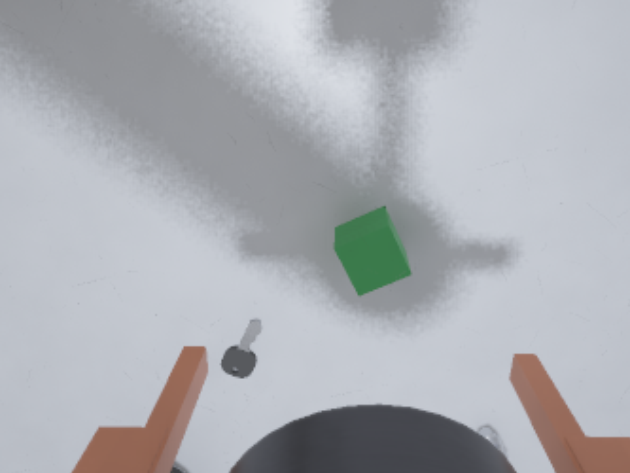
Operator: Which of the key at 243,352 or the block at 371,250 is the shorter distance from the camera?
A. the key
B. the block
Robot: B
Operator: the spot at 23,326 vs the spot at 142,137, which is further away
A. the spot at 23,326
B. the spot at 142,137
Robot: A
Operator: closer to camera: the spot at 288,394 or the spot at 93,70?
A. the spot at 288,394
B. the spot at 93,70
Robot: B
Operator: Next, the distance between the key at 243,352 and the block at 371,250.
A. 24.4cm
B. 11.2cm
Robot: B
Operator: Estimate the distance from the camera to the spot at 350,175.
A. 13.1cm
B. 27.8cm
Robot: B
Operator: At what distance from the camera does the spot at 458,252 appear?
A. 29.1cm
B. 15.2cm
C. 106.3cm
D. 55.6cm
Robot: A
Operator: Estimate depth: the spot at 52,377.
A. 20.6cm
B. 33.9cm
Robot: B
